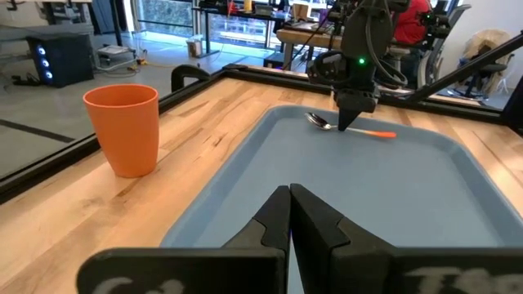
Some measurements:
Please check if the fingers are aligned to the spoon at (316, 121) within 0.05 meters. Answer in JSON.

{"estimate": false}

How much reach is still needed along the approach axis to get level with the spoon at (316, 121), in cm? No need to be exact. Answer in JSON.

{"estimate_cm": 42}

